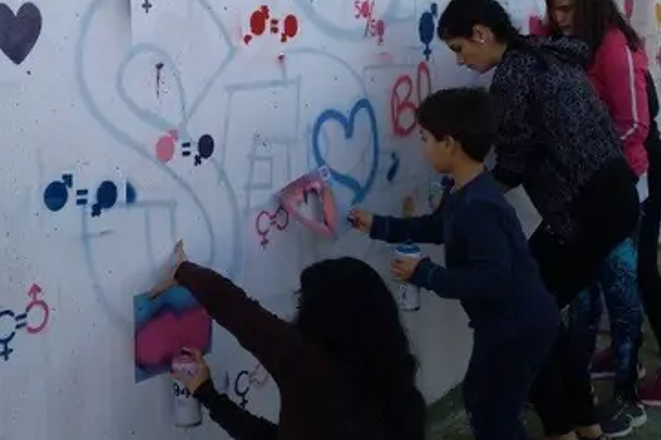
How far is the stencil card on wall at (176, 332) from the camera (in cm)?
291.2
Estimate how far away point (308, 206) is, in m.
3.436
